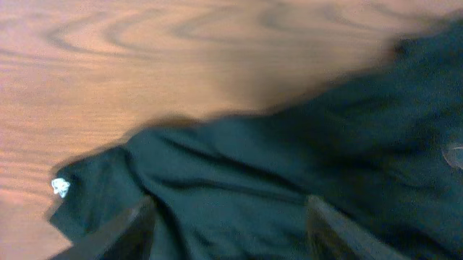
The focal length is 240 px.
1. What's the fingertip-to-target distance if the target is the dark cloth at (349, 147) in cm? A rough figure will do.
26 cm
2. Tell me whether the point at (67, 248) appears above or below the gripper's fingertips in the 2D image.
below
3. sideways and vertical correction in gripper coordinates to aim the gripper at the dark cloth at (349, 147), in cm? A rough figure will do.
15 cm to the right, then 8 cm down
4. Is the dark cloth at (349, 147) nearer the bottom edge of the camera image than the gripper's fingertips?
no
